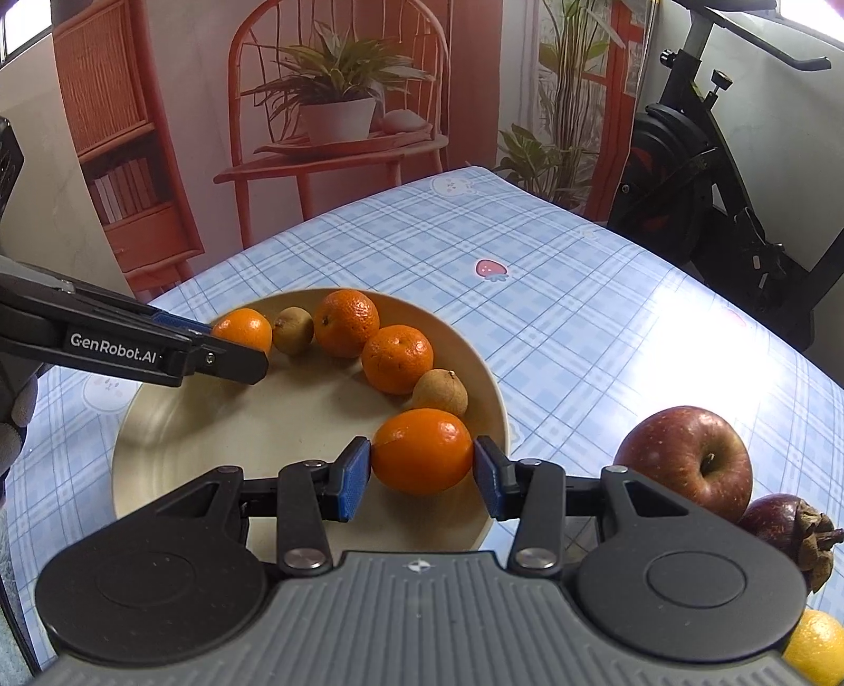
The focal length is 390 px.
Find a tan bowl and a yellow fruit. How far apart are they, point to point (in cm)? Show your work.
Tan bowl: at (315, 401), depth ≈ 20.6 cm
Yellow fruit: at (438, 389), depth ≈ 18.1 cm
Difference in the image plane ≈ 6.5 cm
Depth difference = 20.6 − 18.1 = 2.5 cm
Distance = √(difference in the image plane² + depth difference²) = √(6.5² + 2.5²) = 7.0 cm
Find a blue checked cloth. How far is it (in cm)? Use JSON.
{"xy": [593, 336], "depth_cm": 24.5}
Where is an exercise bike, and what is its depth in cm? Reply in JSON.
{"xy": [663, 208], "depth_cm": 87.4}
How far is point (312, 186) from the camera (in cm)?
72.1
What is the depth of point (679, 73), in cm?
64.3
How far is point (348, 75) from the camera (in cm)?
58.5
